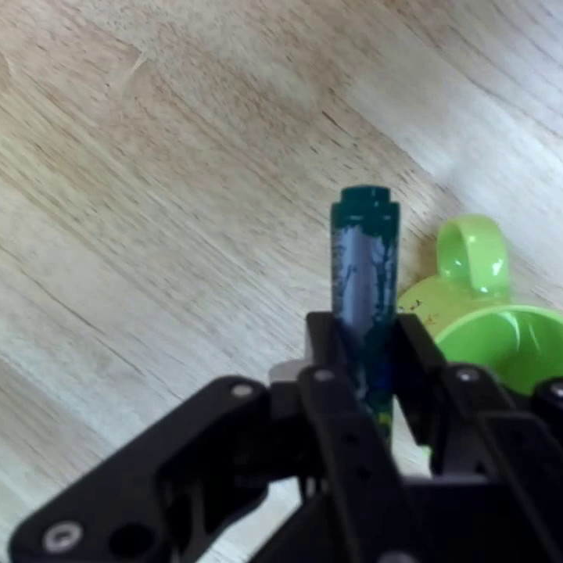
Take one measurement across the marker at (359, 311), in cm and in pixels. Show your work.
Physical span ≈ 1.7 cm
Endpoints: (332, 311), (396, 311)
Apparent span = 396 − 332 = 64 px
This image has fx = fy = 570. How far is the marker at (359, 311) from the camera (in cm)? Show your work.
Depth = focal length × physical span / apparent span = 570 × 1.7 / 64 = 15.1 cm
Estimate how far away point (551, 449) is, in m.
0.10
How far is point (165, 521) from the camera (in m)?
0.09
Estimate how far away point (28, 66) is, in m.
0.33
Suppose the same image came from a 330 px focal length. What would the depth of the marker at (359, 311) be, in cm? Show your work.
Depth = focal length × physical span / apparent span = 330 × 1.7 / 64 = 8.8 cm
